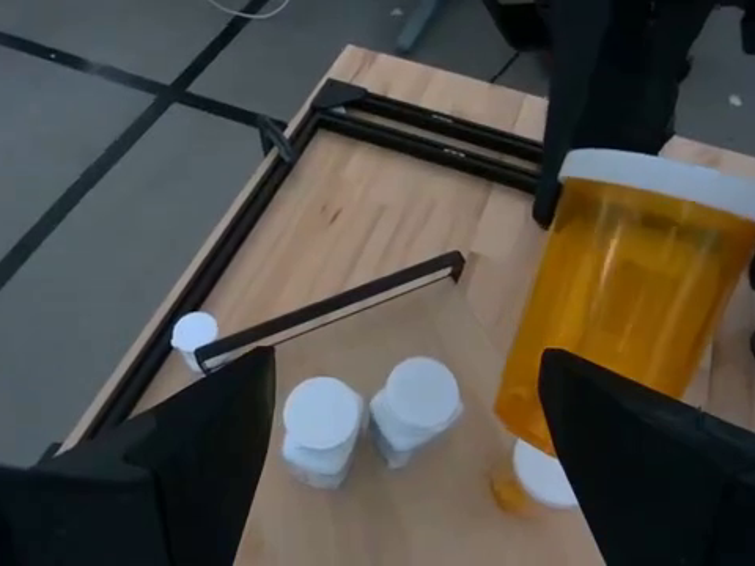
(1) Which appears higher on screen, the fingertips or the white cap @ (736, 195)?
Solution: The white cap @ (736, 195) is higher in the photo.
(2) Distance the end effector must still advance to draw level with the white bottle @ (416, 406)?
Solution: Moving straight along its axis, the tool tip reaches the level of the white bottle @ (416, 406) after 12.7 cm.
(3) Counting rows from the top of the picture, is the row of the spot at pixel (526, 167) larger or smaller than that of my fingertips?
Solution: The row number is smaller for the spot at pixel (526, 167).
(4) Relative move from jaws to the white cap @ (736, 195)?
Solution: Relative to the jaws and in their own frame, the white cap @ (736, 195) is 6.0 cm to the right, 3.9 cm up and 0.0 cm forward.
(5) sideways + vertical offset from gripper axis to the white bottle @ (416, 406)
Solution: To center the white bottle @ (416, 406) on the tool axis, the gripper moves 1.2 cm to the right and 9.0 cm down.
